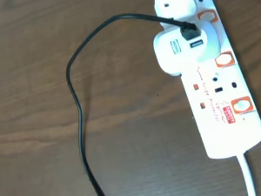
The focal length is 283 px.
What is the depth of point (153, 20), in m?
0.360
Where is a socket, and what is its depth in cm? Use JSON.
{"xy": [227, 104], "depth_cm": 30.9}
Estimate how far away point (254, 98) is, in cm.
32.3
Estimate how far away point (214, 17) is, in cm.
33.1
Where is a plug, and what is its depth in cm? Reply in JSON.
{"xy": [182, 46], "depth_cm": 30.4}
